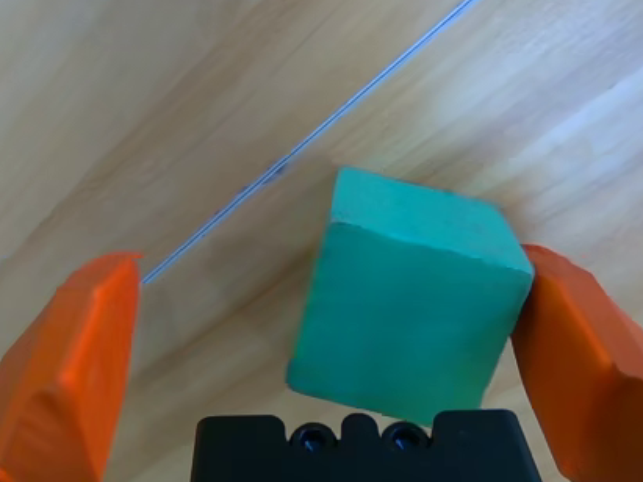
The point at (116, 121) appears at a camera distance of 0.154m.
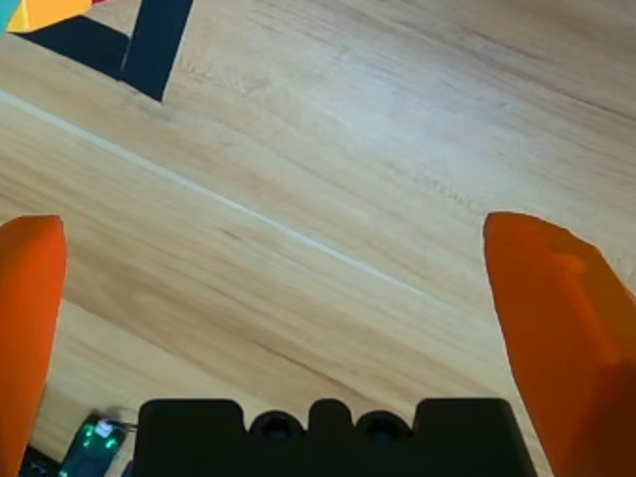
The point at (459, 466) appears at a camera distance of 0.077m.
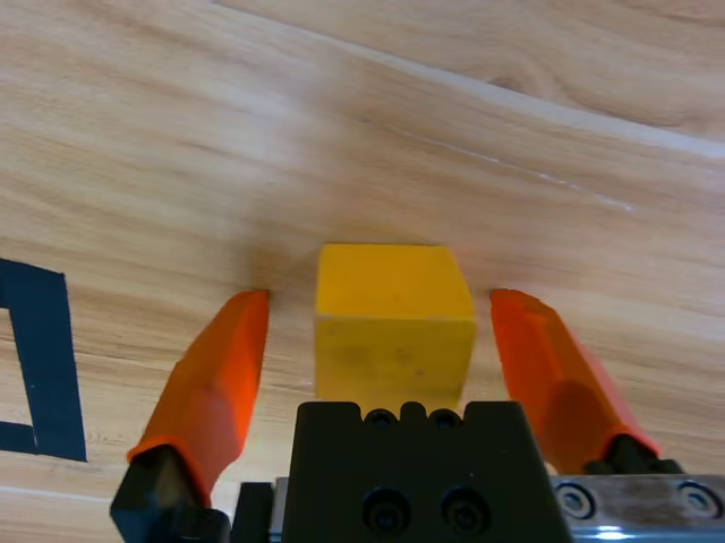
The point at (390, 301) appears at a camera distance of 0.116m.
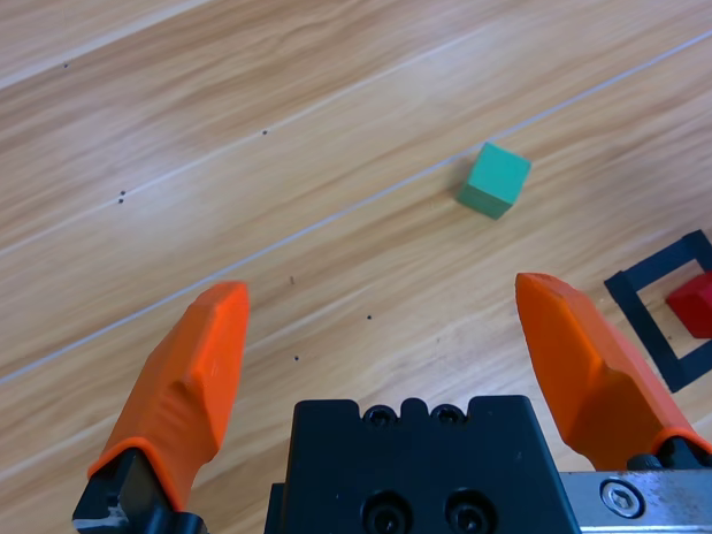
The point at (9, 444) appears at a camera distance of 0.345m.
